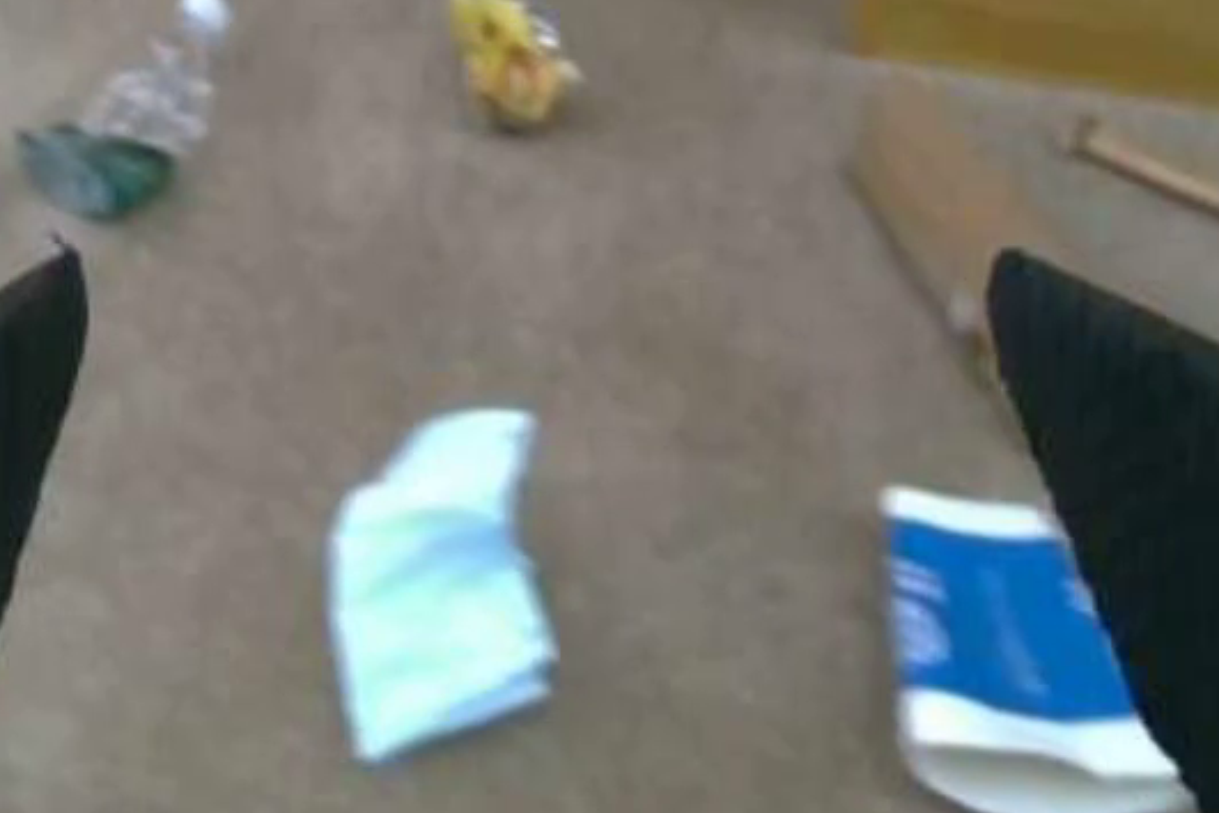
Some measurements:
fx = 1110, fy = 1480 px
What does the blue mask near (439, 582) measure across, in inches? Reply in plain English.

In reality, the blue mask near (439, 582) is 3.6 inches wide.

